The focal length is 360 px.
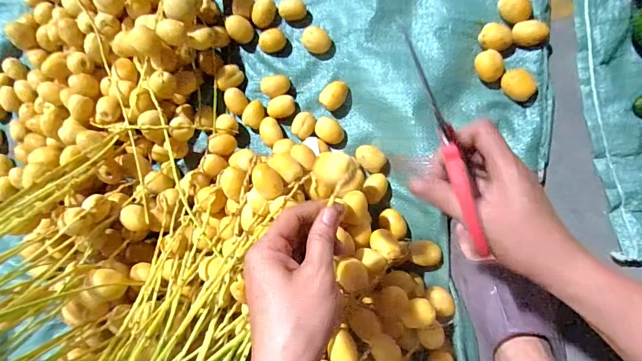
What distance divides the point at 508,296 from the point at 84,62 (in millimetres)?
605

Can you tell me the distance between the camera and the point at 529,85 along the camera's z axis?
0.427 meters

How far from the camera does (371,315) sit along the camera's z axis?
15.22 inches

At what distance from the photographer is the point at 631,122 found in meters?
0.416

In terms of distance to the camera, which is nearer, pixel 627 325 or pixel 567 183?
pixel 627 325

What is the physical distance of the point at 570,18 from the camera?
1.418ft

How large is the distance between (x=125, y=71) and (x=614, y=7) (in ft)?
1.997

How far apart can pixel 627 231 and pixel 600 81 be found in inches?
6.98

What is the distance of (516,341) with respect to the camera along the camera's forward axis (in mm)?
381

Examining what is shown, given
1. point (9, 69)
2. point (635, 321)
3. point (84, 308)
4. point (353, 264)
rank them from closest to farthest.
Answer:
point (635, 321) → point (353, 264) → point (84, 308) → point (9, 69)

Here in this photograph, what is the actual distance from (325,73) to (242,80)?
11.6 centimetres

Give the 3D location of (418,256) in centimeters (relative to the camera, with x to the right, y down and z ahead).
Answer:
(11.8, 9.2, 43.6)

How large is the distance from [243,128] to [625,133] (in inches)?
18.57

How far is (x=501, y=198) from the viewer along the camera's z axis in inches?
10.07

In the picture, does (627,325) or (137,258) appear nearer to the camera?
(627,325)

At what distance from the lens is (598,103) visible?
1.406 ft

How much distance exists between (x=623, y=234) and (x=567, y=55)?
0.727ft

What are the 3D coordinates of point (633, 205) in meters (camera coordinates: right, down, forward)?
(0.362, 0.029, 0.419)

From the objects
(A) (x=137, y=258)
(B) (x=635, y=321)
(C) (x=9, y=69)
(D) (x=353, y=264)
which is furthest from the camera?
(C) (x=9, y=69)

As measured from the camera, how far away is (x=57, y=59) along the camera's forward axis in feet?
1.765

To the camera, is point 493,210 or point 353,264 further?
point 353,264

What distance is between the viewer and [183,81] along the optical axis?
0.504 meters

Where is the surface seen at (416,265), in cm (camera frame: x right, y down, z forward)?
(11.5, 10.2, 43.6)
